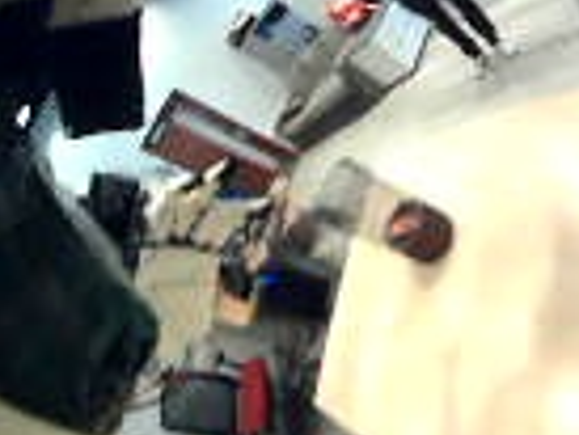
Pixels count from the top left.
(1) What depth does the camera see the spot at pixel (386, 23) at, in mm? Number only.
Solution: 2640
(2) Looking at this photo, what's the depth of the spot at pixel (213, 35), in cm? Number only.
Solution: 445.7
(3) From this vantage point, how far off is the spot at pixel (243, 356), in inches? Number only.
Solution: 106.1
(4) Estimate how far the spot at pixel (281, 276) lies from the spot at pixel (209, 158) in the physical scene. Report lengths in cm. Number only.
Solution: 247.8
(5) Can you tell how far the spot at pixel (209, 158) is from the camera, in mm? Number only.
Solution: 4519
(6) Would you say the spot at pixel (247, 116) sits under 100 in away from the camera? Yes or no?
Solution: no
